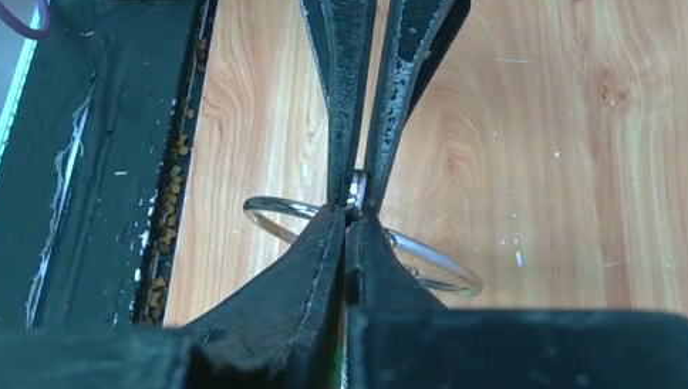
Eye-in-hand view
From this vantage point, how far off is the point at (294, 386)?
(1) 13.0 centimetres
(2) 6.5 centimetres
2
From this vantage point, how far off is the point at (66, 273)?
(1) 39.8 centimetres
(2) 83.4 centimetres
1
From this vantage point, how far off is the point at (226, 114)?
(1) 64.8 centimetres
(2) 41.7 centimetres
2
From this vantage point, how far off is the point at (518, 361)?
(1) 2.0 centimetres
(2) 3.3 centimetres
2
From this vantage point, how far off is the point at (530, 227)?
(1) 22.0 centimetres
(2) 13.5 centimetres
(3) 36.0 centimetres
3
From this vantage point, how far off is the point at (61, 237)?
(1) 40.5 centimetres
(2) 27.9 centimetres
1
